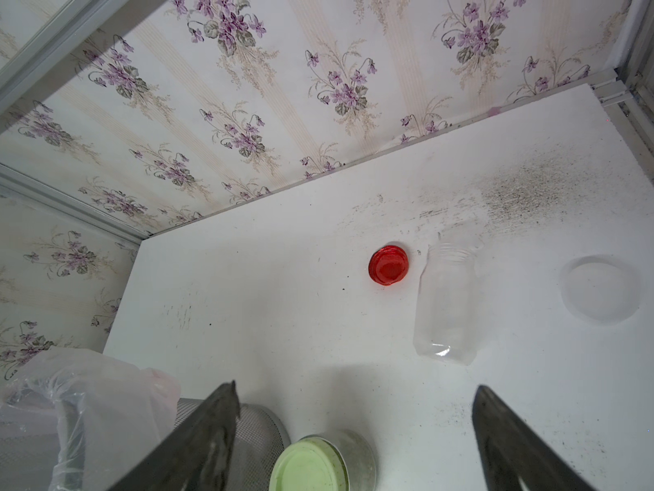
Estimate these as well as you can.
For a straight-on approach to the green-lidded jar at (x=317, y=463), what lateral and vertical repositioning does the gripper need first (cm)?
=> left 3.6 and down 22.1
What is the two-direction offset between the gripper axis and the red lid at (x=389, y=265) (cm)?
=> right 5.8 and down 14.0
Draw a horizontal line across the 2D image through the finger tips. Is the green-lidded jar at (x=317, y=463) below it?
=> yes
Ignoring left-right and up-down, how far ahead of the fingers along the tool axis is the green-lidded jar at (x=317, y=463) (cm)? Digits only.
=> 9.3
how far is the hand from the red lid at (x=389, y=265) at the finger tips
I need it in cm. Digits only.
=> 35.6
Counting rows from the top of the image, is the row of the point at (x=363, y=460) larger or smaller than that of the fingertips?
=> larger
